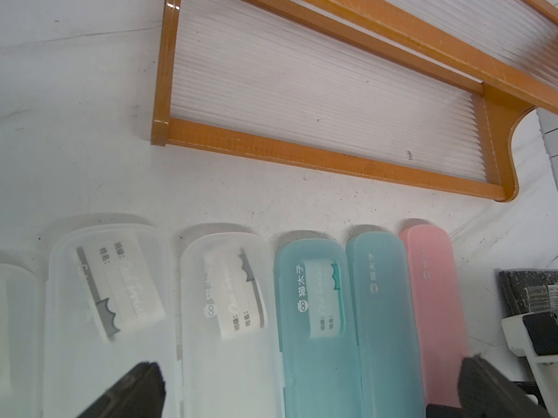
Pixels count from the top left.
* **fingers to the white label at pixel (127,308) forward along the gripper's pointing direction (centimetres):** 10.9
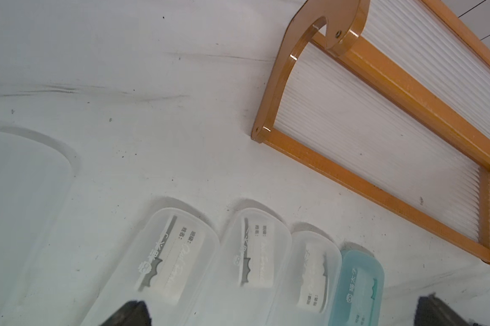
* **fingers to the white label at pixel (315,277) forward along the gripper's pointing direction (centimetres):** 18.1
